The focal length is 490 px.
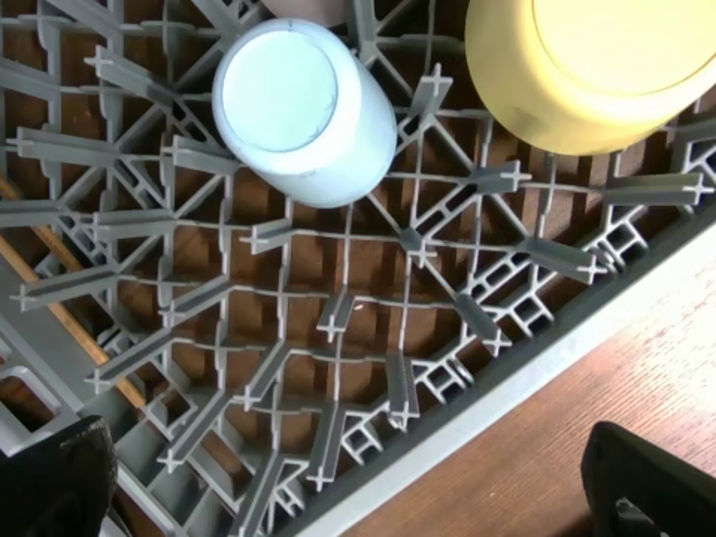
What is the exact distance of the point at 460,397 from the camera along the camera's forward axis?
0.301m

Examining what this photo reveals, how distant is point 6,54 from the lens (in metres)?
0.291

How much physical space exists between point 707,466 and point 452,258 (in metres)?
0.218

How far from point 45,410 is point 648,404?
40.9cm

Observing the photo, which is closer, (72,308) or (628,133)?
(628,133)

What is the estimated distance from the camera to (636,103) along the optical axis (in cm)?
19.7

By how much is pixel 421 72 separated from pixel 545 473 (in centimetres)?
26.9

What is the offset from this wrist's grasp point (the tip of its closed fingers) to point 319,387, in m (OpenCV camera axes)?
(-0.022, 0.043, 0.224)

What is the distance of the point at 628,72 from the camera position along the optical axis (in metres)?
0.192

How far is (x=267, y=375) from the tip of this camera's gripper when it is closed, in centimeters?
19.2

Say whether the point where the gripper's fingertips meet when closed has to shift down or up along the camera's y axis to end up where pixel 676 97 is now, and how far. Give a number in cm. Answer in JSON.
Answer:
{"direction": "up", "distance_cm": 10.3}

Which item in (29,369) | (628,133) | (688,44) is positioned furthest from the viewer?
(29,369)

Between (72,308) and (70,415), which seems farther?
(72,308)

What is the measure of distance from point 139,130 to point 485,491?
1.060ft

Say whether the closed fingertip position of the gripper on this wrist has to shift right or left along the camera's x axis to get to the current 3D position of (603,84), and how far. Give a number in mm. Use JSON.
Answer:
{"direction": "right", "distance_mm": 101}

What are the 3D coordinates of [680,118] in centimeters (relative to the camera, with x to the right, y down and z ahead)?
(18.2, -8.5, 27.8)

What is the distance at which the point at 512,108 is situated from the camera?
9.01 inches

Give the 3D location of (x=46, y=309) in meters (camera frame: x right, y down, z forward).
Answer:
(-0.197, 0.026, 0.298)

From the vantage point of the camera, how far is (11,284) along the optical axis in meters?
0.289

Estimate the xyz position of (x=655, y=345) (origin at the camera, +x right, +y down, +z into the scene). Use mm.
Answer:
(187, 48, 310)

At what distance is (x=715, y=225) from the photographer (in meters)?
0.269

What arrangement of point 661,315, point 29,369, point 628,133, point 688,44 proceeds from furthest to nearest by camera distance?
1. point 661,315
2. point 29,369
3. point 628,133
4. point 688,44

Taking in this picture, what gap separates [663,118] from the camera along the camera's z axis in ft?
0.683

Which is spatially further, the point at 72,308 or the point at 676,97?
the point at 72,308

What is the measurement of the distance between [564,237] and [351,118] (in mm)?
181

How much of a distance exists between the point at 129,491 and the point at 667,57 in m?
0.336

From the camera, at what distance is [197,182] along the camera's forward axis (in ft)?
0.976
